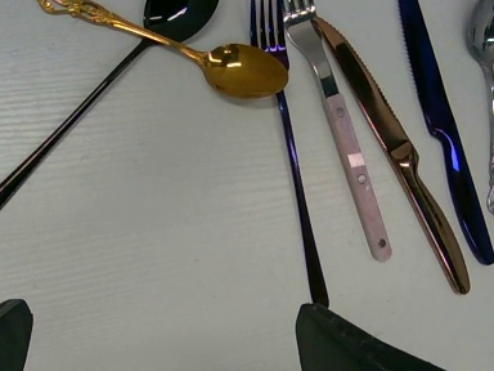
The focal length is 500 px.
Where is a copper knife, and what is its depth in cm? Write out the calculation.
Pixel: (390, 134)
Endpoints: (334, 27), (469, 286)
Span in pixels = sqrt((469 - 334)^2 + (286 - 27)^2) = 292 px
True span ≈ 20.3 cm
Depth = focal length * true span / span in pixels = 500 * 20.3 / 292 = 34.8 cm
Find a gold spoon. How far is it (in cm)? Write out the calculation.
Pixel: (239, 70)
Endpoints: (38, 1), (283, 86)
Span in pixels = sqrt((283 - 38)^2 + (86 - 1)^2) = 259 px
True span ≈ 15.7 cm
Depth = focal length * true span / span in pixels = 500 * 15.7 / 259 = 30.3 cm
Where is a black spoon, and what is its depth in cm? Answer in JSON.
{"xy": [182, 1], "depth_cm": 29.7}
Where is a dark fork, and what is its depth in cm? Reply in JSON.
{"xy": [268, 35], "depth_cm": 32.1}
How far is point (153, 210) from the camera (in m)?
0.318
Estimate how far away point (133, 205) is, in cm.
31.5
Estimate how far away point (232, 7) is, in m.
0.320
